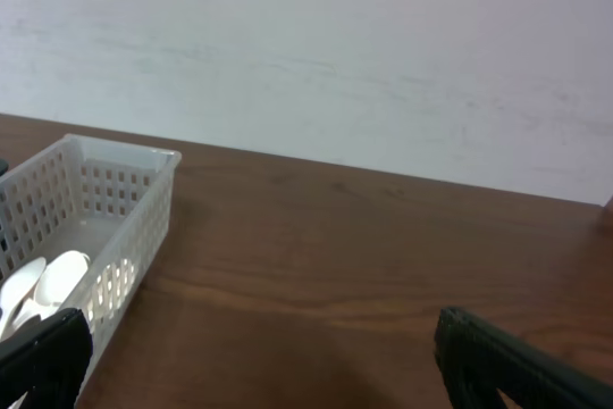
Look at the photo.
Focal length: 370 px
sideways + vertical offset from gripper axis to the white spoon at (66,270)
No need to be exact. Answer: left by 157 mm / down by 105 mm
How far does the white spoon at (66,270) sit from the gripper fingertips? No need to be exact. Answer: approx. 259 mm
